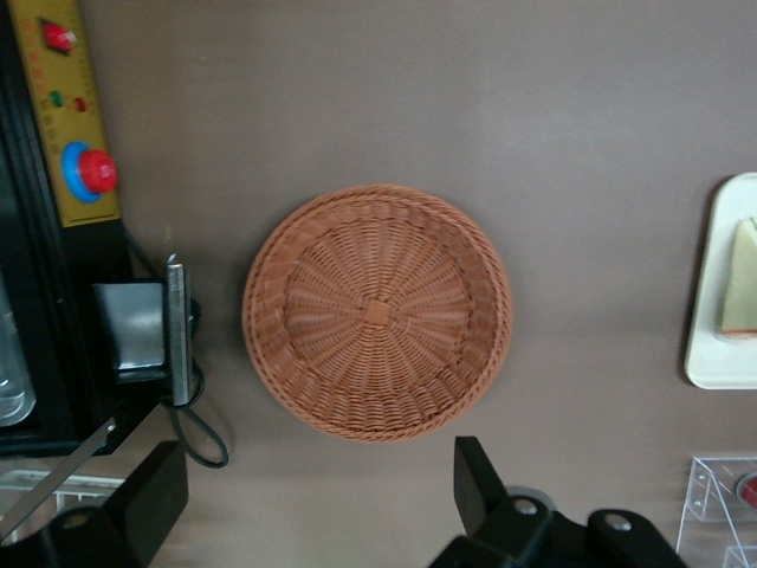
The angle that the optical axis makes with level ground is 76 deg.
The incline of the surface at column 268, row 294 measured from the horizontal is 57 deg.
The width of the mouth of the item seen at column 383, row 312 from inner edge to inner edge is 0.274 m.
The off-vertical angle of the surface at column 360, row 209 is 38 deg.
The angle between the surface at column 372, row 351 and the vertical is 86 deg.
